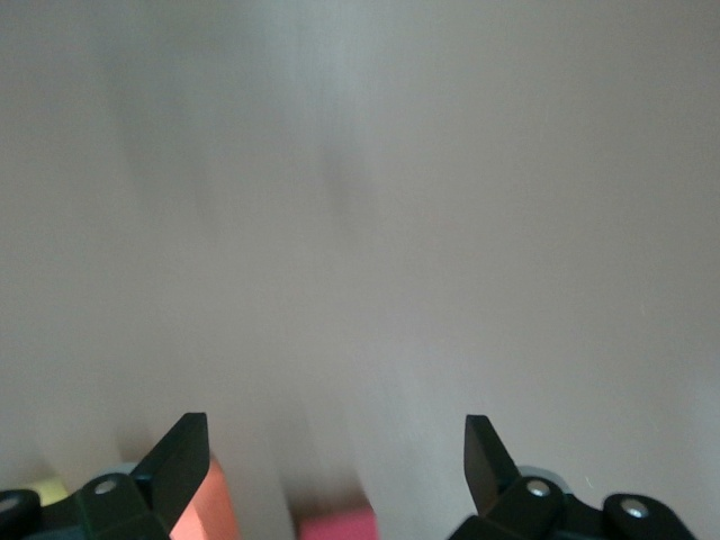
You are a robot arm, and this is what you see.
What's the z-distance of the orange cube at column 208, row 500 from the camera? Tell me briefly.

31.3 centimeters from the camera.

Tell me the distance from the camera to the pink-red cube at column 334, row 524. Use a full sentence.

The camera is 35.1 centimeters from the pink-red cube at column 334, row 524.

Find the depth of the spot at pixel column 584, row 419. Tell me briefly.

Its depth is about 35.6 centimeters.

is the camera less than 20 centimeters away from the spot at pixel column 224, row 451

no

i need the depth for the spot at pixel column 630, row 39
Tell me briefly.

Looks like 33.2 centimeters.

